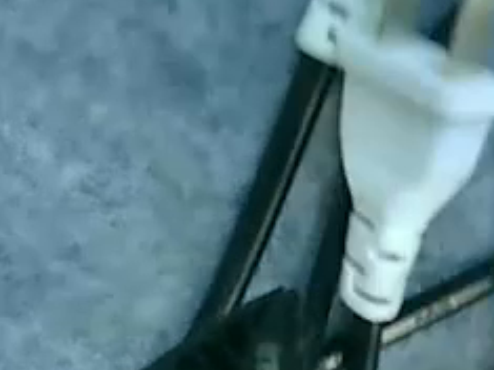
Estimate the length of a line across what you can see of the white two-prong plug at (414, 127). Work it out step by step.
True size ≈ 2.0 cm
Endpoints: (341, 127), (490, 127)
Size in the image = 490 - 341 = 149 px
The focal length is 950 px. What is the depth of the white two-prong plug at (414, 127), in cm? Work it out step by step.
Distance = focal length × true size / size in the image = 950 × 2.0 / 149 = 12.8 cm
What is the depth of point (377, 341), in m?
0.146
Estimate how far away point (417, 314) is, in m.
0.146
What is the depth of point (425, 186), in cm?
12.5
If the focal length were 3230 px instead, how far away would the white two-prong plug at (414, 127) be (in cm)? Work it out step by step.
Distance = focal length × true size / size in the image = 3230 × 2.0 / 149 = 43.4 cm
